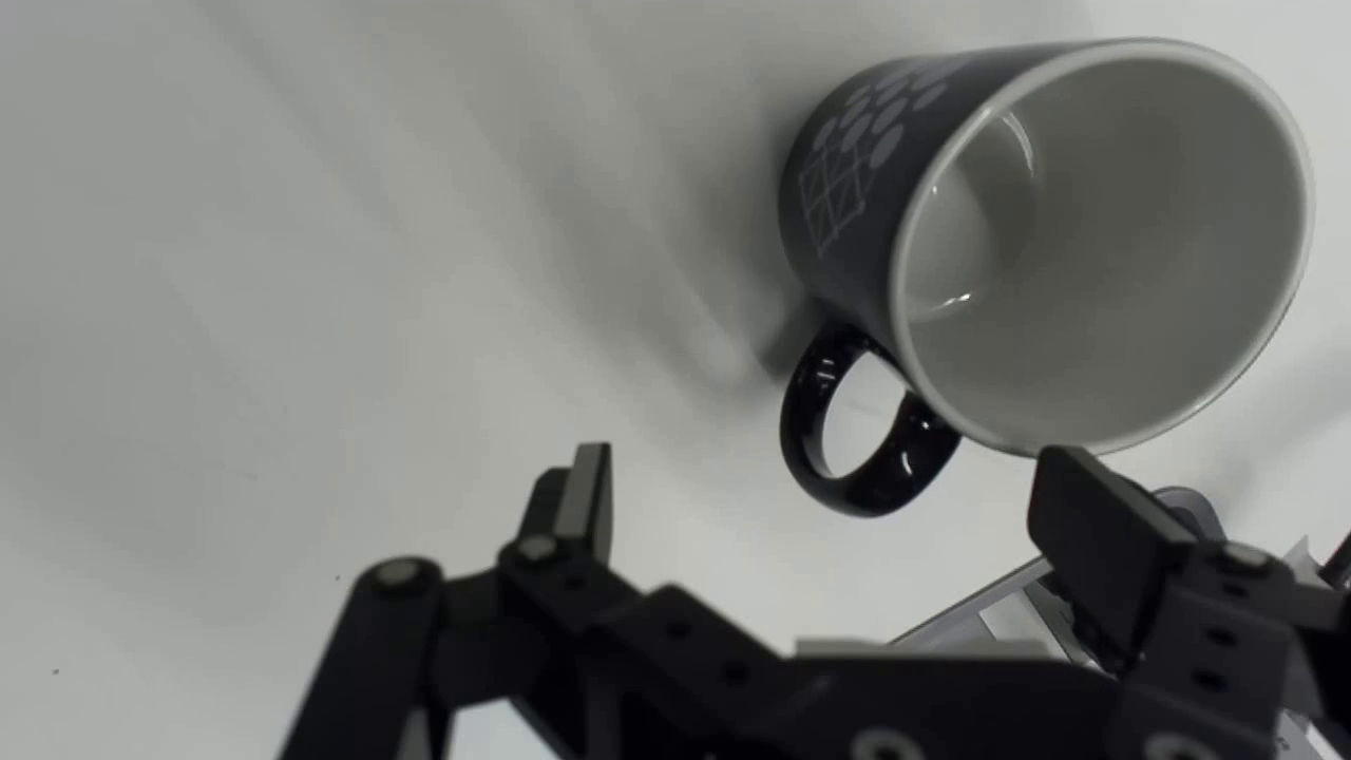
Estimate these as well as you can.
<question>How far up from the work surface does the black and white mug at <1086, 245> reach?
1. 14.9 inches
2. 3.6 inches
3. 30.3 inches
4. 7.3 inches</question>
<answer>2. 3.6 inches</answer>
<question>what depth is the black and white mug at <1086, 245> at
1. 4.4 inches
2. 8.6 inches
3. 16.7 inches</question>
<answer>2. 8.6 inches</answer>
